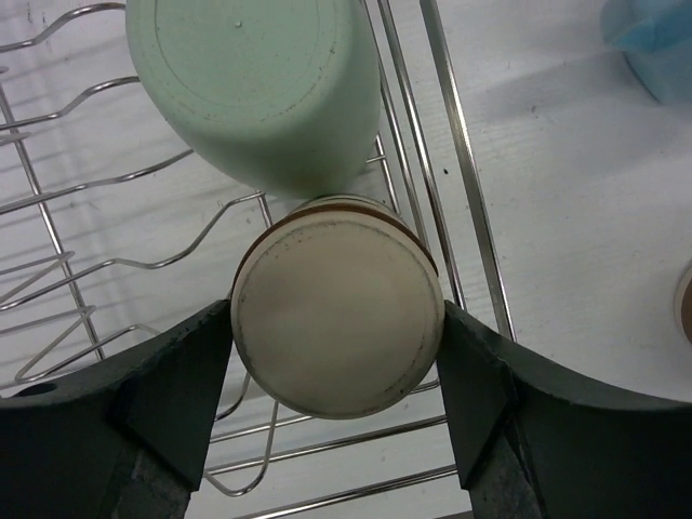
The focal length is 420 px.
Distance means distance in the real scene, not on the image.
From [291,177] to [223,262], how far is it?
12.8cm

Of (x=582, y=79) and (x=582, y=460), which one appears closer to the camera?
(x=582, y=460)

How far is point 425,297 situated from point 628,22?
0.11 m

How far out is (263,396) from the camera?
248 millimetres

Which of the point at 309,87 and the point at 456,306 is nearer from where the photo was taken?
the point at 309,87

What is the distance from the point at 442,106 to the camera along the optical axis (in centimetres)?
21.8

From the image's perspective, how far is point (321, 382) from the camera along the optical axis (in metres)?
0.13

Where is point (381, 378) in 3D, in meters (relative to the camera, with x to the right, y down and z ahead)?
(0.009, 0.035, 0.127)

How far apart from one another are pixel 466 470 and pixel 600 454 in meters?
0.06

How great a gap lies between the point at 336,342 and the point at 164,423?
5.0 cm

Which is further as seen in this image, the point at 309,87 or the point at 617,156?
the point at 617,156

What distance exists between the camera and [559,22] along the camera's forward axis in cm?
21.0

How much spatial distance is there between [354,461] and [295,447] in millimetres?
36

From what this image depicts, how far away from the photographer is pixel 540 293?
0.749 feet

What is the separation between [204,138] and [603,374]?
23.8 cm

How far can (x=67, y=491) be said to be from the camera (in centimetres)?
6.5

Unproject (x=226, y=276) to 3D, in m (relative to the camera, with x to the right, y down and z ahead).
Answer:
(-0.071, 0.008, 0.239)

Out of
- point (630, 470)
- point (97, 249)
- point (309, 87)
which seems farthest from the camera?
point (97, 249)

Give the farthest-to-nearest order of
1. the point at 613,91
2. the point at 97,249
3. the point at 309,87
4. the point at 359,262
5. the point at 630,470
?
the point at 97,249 > the point at 613,91 > the point at 359,262 > the point at 309,87 > the point at 630,470

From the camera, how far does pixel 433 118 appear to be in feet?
0.72

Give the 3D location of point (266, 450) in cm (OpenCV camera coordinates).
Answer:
(-5.2, 11.2, 25.1)

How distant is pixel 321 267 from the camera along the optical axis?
0.398 feet

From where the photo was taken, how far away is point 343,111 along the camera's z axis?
0.10 m
